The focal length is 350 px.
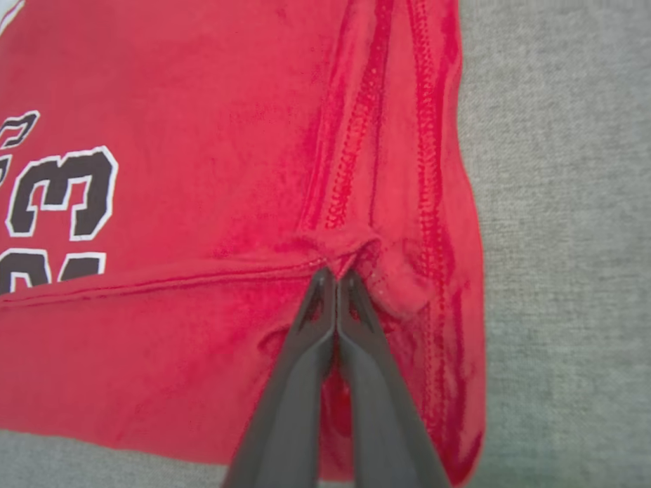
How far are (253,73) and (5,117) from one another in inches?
7.16

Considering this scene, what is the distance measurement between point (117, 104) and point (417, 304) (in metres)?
0.165

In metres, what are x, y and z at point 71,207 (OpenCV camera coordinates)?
(-0.121, -0.017, 0.160)

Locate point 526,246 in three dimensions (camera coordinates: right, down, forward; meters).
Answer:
(0.057, 0.001, 0.097)

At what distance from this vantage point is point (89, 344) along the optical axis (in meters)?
0.141

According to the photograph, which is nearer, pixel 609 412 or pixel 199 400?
pixel 609 412

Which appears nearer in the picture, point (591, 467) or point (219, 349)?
point (591, 467)

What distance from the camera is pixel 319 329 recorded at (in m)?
0.080

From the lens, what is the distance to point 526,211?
0.099 metres

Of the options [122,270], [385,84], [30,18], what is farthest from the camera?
[30,18]

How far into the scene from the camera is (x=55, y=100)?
7.28 inches

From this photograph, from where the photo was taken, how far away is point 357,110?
119 mm

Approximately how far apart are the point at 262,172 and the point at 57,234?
112 mm

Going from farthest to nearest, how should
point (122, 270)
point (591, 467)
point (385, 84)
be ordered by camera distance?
point (122, 270), point (385, 84), point (591, 467)

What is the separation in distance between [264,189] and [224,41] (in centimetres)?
7.3

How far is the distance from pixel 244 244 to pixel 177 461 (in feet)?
0.278

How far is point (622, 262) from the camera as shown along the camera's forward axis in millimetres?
89

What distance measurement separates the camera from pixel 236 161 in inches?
5.20

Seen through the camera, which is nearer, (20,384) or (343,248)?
(343,248)

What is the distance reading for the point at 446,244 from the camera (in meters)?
0.100

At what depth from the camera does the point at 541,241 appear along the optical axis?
0.096 meters

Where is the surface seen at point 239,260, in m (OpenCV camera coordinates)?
(-0.030, 0.006, 0.121)

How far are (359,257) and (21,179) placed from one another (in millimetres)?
194
